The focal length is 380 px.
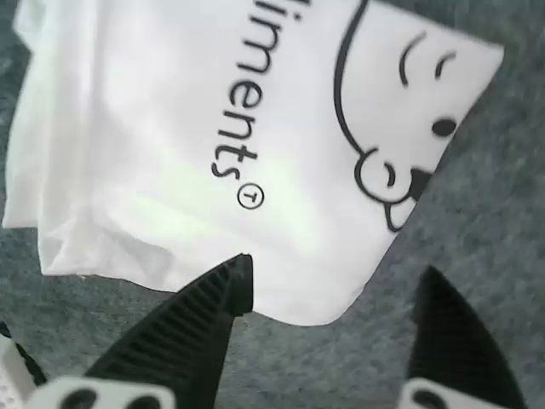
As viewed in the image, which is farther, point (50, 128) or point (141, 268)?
point (141, 268)

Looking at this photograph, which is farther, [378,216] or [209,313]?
[378,216]

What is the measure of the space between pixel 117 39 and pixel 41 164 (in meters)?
0.07

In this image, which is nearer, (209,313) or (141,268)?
(209,313)

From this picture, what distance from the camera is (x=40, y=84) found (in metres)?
0.17

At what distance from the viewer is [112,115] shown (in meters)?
0.17

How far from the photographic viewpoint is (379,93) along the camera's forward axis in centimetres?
16.7

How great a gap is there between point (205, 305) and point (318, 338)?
0.488 feet

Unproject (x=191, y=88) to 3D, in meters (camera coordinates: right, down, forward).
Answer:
(-0.039, -0.051, 0.168)

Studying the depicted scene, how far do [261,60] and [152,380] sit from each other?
0.13m

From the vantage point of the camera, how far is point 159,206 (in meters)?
0.19

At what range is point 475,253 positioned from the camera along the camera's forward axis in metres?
0.21

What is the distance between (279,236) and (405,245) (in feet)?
0.22

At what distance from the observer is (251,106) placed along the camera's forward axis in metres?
0.17

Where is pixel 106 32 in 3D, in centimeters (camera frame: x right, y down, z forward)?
(-7.1, -7.1, 15.8)

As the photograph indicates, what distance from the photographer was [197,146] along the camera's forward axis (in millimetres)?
179

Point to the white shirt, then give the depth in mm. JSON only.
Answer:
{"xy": [213, 145], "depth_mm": 179}

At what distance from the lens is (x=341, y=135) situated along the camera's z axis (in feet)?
0.57
